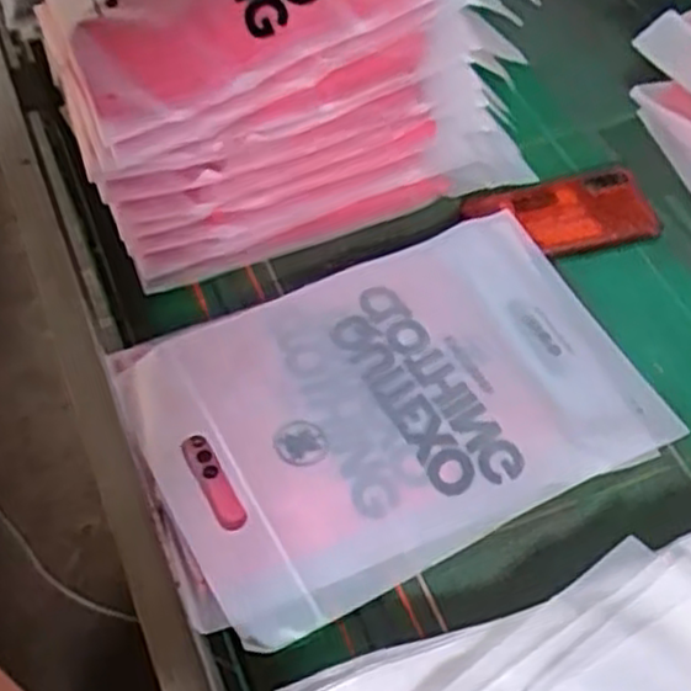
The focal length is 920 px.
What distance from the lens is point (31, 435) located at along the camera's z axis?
64.87 inches

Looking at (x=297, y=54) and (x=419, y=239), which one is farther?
(x=419, y=239)

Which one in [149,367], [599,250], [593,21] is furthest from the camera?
[593,21]

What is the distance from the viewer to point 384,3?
0.68 meters

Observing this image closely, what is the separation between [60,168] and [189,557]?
0.52m

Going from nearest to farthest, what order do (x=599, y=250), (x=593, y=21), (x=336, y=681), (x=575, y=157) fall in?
1. (x=336, y=681)
2. (x=599, y=250)
3. (x=575, y=157)
4. (x=593, y=21)

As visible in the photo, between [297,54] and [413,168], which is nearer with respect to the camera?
[297,54]

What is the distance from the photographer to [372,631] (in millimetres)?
589

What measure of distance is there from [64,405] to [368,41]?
3.750 feet

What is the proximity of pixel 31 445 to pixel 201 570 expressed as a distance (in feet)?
3.74

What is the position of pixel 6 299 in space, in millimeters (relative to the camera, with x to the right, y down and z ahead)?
(-704, -91, 1953)

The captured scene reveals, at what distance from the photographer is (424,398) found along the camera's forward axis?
0.66 m

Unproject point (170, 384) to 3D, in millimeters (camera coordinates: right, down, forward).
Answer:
(-131, 31, 693)

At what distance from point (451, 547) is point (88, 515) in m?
1.11

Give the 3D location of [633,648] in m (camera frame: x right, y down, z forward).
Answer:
(0.175, 0.184, 0.537)

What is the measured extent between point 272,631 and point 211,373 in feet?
0.68

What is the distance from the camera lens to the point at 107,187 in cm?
71.9

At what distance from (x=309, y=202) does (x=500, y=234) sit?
16.4cm

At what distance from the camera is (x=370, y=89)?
0.73m

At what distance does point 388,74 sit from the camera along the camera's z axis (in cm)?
71.9

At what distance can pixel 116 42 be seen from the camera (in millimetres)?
710

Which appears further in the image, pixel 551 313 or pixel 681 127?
pixel 681 127

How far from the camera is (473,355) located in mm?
687
